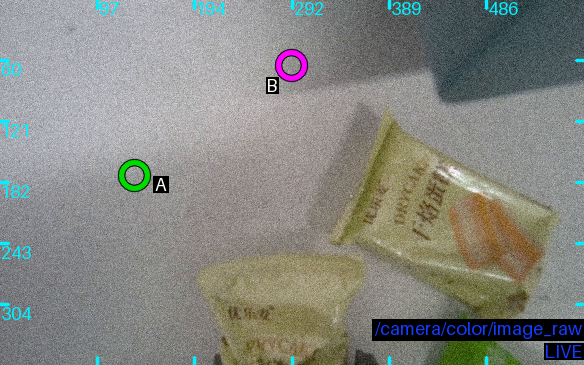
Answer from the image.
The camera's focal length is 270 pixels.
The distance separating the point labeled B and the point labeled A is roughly 9 cm.
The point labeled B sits 13 cm from the camera.
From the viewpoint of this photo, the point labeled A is 11 cm away.
